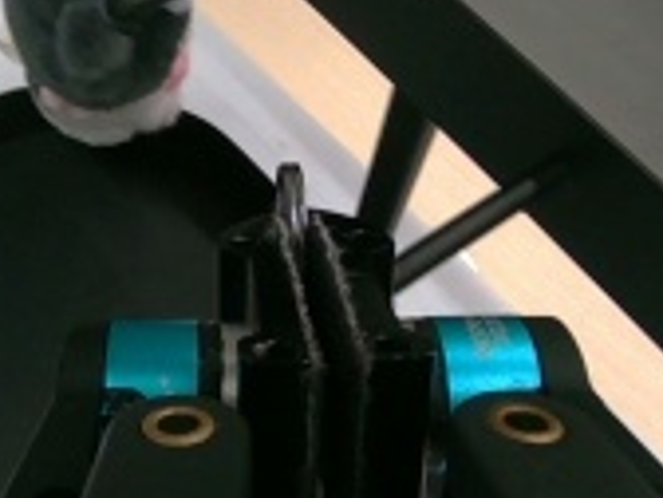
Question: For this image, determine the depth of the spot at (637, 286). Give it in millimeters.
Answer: 144mm

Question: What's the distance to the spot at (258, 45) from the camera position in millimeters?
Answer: 386mm

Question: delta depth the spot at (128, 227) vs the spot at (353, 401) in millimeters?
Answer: 248mm

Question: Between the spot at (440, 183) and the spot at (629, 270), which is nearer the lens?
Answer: the spot at (629, 270)

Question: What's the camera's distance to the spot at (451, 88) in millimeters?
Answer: 154mm

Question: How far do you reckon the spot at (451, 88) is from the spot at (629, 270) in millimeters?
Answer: 42mm

